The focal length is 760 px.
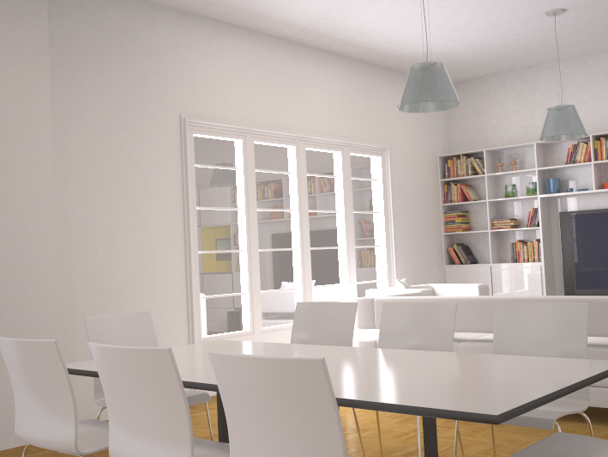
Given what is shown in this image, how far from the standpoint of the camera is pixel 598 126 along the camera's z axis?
929 centimetres

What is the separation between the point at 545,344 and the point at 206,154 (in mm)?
4064

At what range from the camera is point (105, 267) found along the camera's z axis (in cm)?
604

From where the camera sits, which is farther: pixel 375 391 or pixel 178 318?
pixel 178 318

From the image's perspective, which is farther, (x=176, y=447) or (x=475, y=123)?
(x=475, y=123)

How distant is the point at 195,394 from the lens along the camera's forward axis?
13.9ft

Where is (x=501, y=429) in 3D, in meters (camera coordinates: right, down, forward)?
(1.32, 1.34, 5.16)

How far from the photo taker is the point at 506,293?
9633 millimetres

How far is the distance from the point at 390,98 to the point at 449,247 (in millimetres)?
2196

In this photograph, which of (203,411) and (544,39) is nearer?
(203,411)

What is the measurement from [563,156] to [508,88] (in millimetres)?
1210

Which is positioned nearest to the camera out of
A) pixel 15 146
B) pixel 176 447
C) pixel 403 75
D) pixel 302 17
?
pixel 176 447

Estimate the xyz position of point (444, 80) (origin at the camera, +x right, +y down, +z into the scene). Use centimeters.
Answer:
(99, -105, 540)

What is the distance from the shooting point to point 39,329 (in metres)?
5.37

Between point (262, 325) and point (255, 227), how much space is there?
3.20 feet

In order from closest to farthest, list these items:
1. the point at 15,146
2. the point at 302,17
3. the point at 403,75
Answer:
the point at 15,146
the point at 302,17
the point at 403,75

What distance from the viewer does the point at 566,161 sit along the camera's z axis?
30.2 ft

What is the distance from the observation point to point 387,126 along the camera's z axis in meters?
9.35

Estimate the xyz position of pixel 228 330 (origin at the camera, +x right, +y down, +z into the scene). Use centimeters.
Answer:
(-71, 95, 712)

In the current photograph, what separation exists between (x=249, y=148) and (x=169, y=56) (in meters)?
1.23

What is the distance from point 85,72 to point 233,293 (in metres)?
2.47

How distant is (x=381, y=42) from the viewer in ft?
27.2

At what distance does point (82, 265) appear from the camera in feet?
19.3
